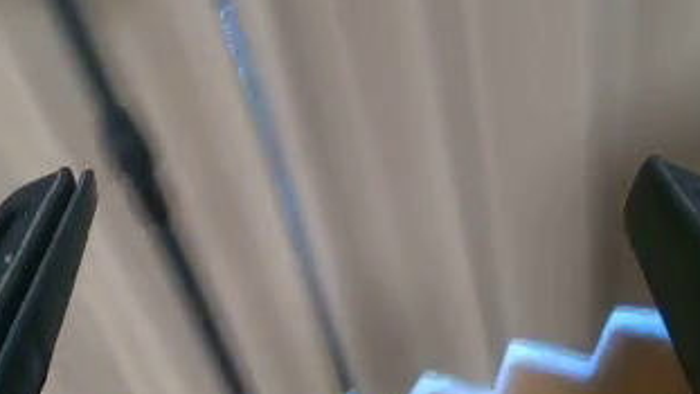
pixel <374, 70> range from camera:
789 millimetres.
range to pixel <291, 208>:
852 millimetres.
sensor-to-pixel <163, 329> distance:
932 millimetres.
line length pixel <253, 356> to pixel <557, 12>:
587 millimetres.
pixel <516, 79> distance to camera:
840 millimetres.
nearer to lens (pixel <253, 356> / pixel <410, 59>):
Pixel <410, 59>.
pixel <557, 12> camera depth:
798 millimetres.
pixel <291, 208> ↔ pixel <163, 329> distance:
248 millimetres.
